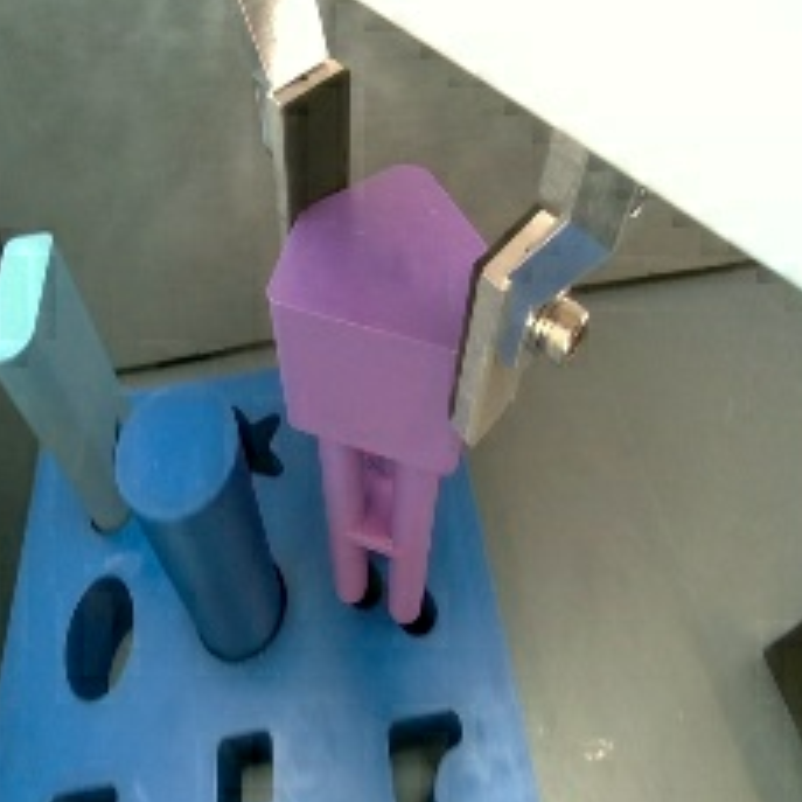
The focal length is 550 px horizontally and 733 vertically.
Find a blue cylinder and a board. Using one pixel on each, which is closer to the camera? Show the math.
Blue cylinder: at (204, 520), depth ≈ 17.3 cm
Board: at (127, 754), depth ≈ 23.2 cm
Comparison: 17.3 < 23.2
Answer: blue cylinder
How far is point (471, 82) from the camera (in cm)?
37.1
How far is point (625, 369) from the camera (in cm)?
37.7
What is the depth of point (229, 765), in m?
0.248
